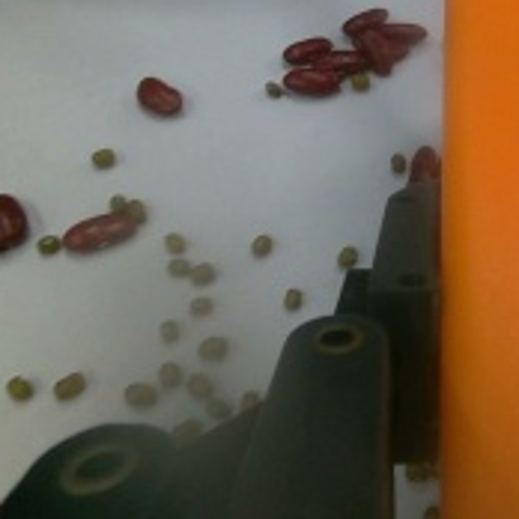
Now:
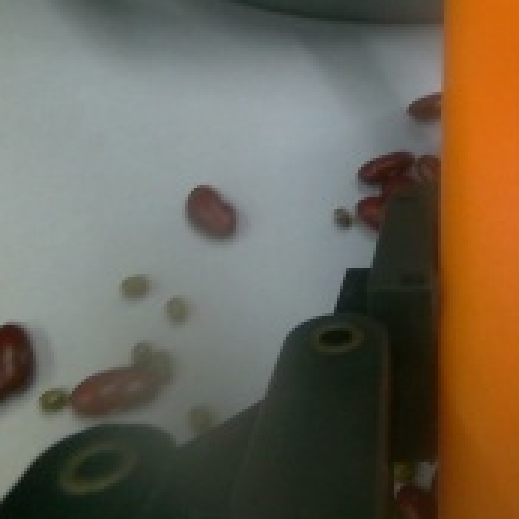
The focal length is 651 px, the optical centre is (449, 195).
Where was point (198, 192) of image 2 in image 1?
[146, 83]
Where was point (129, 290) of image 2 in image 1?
[99, 161]
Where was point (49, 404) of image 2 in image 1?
[46, 247]
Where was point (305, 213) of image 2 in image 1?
[243, 91]
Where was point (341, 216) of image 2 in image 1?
[272, 89]
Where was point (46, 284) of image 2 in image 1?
[25, 167]
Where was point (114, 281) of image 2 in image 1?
[85, 155]
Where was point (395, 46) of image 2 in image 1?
out of view
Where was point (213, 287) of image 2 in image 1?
[171, 152]
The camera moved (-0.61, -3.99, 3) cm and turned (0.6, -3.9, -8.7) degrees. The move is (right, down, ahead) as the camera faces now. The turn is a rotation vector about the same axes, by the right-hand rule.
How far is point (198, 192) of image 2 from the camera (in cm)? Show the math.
Match in image 1: (146, 83)
Lens distortion: small
Corrected for the turn = (146, 83) rotated by (-0.6, 3.9, 8.7) degrees = (218, 53)
Disparity in y = 53 - 192 = -139 px
Pixels from centre = 53 - 195 = -142 px
Depth = (focal length * move down - pixels from centre * move ahead) / disparity = (651 * (-3.99) - (-142) * 3) / (-139) = (-2597.49 - (-426)) / (-139) = -2171.49 / (-139) = 15.6 cm
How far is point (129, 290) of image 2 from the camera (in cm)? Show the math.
Match in image 1: (99, 161)
Lens distortion: small
Corrected for the turn = (99, 161) rotated by (-0.6, 3.9, 8.7) degrees = (163, 121)
Disparity in y = 121 - 290 = -169 px
Pixels from centre = 121 - 195 = -74 px
Depth = (focal length * move down - pixels from centre * move ahead) / disparity = (651 * (-3.99) - (-74) * 3) / (-169) = (-2597.49 - (-222)) / (-169) = -2375.49 / (-169) = 14.1 cm
